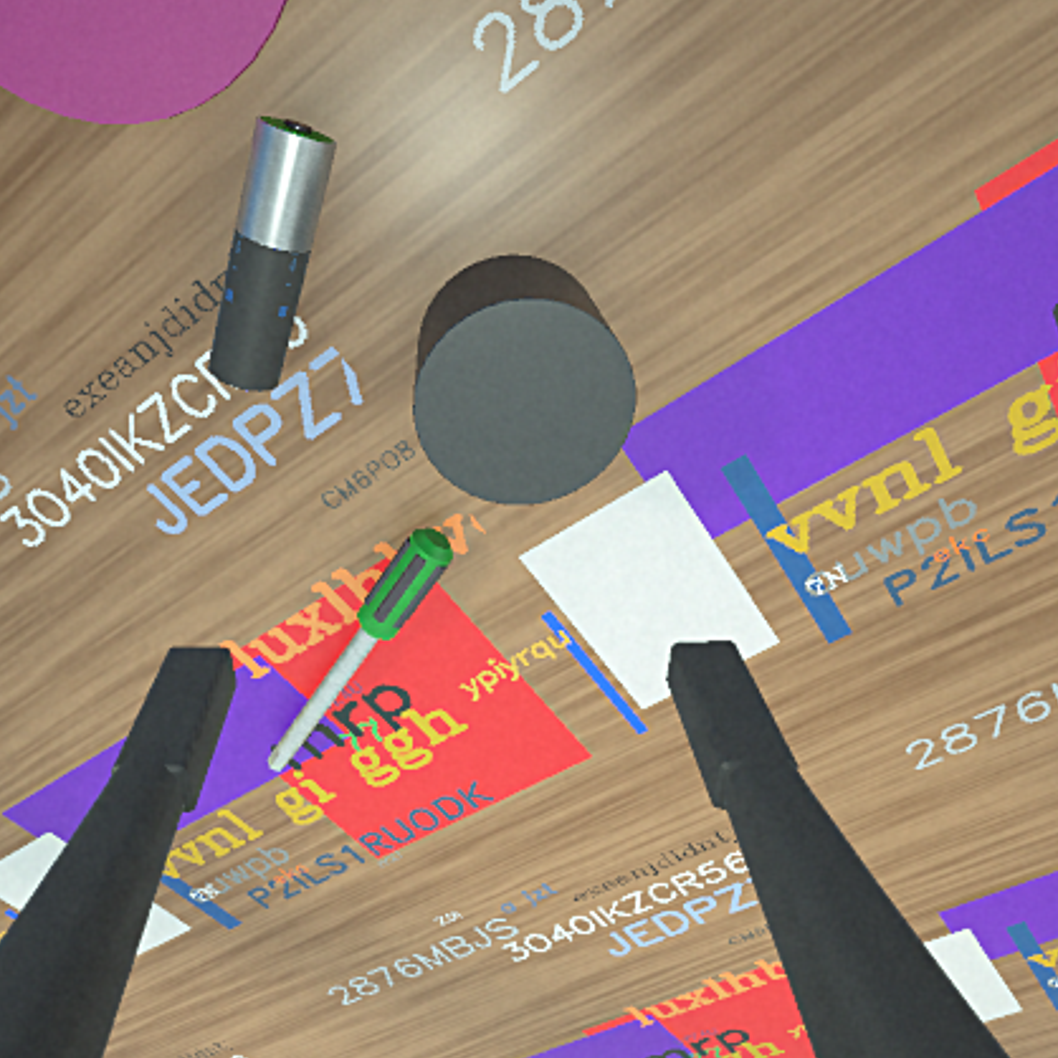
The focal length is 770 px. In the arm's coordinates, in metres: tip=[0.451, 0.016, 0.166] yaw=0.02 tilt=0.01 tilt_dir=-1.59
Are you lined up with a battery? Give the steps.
Battery: at (269, 251)
Spot straight below the gripper: (446, 401)
Offset right in the picture: about -0.045 m
Offset up in the picture: about 0.032 m
Picture right, in the arm's axes = (cos(yaw), sin(yaw)) = (cos(0.02), sin(0.02)) = (1.000, 0.020)
Picture up, in the arm's axes = (-sin(yaw), cos(yaw)) = (-0.020, 1.000)
Move = offset right * picture right + offset up * picture up = -0.045 * (1.000, 0.020) + 0.032 * (-0.020, 1.000) = (-0.046, 0.031) m
Goal = tip + move = (0.451, 0.016) + (-0.046, 0.031) = (0.405, 0.047) m
Distance to move = sqrt((-0.046)^2 + 0.031^2) = 0.055 m
Lined up (within 0.02 m)? 0.055 >= 0.02, so no
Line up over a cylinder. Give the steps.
Cylinder: at (520, 383)
Spot straight below the gripper: (446, 401)
Offset right in the picture: about 0.019 m
Offset up in the picture: about 0.005 m
Picture right, in the arm's axes = (cos(yaw), sin(yaw)) = (cos(0.02), sin(0.02)) = (1.000, 0.020)
Picture up, in the arm's axes = (-sin(yaw), cos(yaw)) = (-0.020, 1.000)
Move = offset right * picture right + offset up * picture up = 0.019 * (1.000, 0.020) + 0.005 * (-0.020, 1.000) = (0.019, 0.005) m
Goal = tip + move = (0.451, 0.016) + (0.019, 0.005) = (0.470, 0.021) m
Distance to move = sqrt(0.019^2 + 0.005^2) = 0.01965 m
Lined up before moving (within 0.02 m)? 0.01965 < 0.02, so yes
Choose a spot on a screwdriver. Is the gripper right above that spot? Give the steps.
Screwdriver: at (378, 623)
Spot straight below the gripper: (446, 401)
Offset right in the picture: about -0.025 m
Offset up in the picture: about -0.095 m
Picture right, in the arm's axes = (cos(yaw), sin(yaw)) = (cos(0.02), sin(0.02)) = (1.000, 0.020)
Picture up, in the arm's axes = (-sin(yaw), cos(yaw)) = (-0.020, 1.000)
Move = offset right * picture right + offset up * picture up = -0.025 * (1.000, 0.020) + (-0.095) * (-0.020, 1.000) = (-0.023, -0.096) m
Goal = tip + move = (0.451, 0.016) + (-0.023, -0.096) = (0.428, -0.080) m
Distance to move = sqrt((-0.023)^2 + (-0.096)^2) = 0.099 m
Lined up (within 0.02 m)? 0.099 >= 0.02, so no
